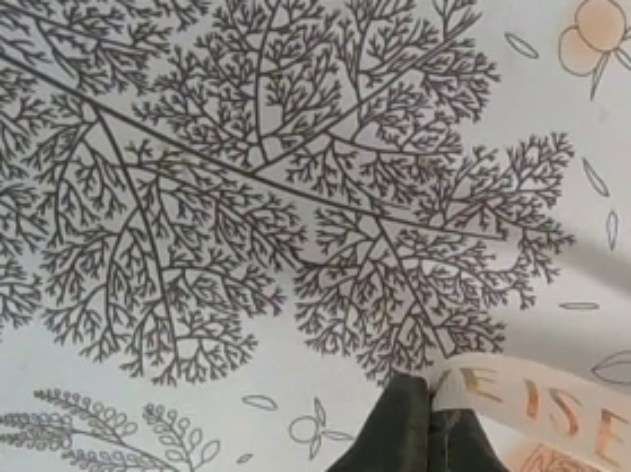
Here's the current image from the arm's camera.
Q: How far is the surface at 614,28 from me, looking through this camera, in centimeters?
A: roughly 16.0 cm
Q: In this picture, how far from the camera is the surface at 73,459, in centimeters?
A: roughly 16.1 cm
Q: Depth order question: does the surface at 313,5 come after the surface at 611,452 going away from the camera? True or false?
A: false
